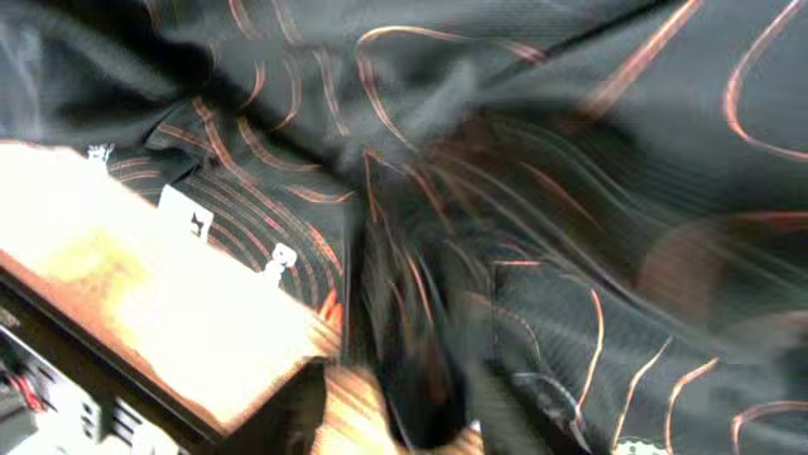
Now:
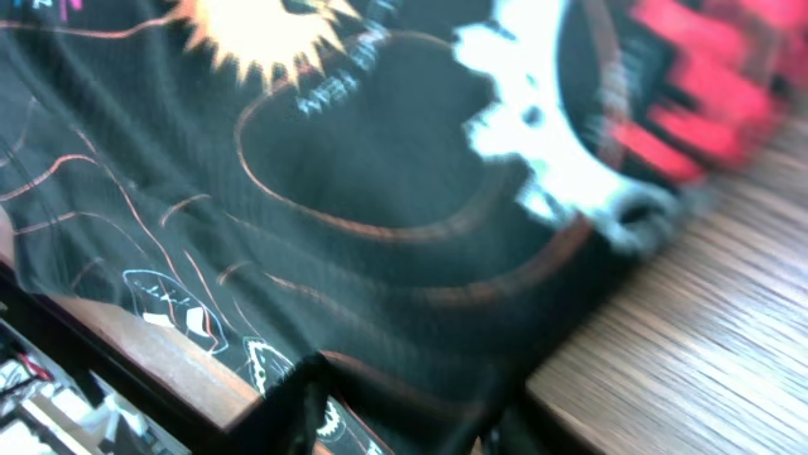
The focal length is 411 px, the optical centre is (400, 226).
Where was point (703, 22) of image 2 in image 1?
out of view
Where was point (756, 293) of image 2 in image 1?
out of view
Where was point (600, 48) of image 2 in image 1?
out of view
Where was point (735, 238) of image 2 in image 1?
out of view
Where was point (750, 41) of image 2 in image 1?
out of view
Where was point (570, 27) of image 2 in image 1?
out of view
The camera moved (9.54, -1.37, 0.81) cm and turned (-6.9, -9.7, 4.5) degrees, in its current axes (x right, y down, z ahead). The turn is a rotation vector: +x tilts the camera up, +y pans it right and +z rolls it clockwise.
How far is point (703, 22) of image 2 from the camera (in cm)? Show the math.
Same point in image 1: out of view, so can't triangulate
Depth: about 4.4 cm
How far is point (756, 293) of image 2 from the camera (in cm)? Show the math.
Same point in image 1: out of view, so can't triangulate
Depth: about 6.0 cm
